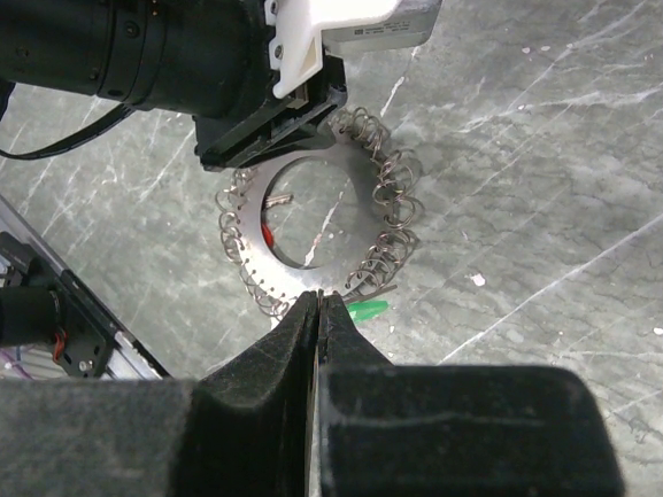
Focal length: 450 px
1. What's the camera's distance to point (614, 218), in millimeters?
249 mm
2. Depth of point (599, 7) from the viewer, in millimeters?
256 mm
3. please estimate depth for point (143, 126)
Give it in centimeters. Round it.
45 cm
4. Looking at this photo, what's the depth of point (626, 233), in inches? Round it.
10 in
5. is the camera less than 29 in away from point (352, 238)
yes
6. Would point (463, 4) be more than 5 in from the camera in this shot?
yes
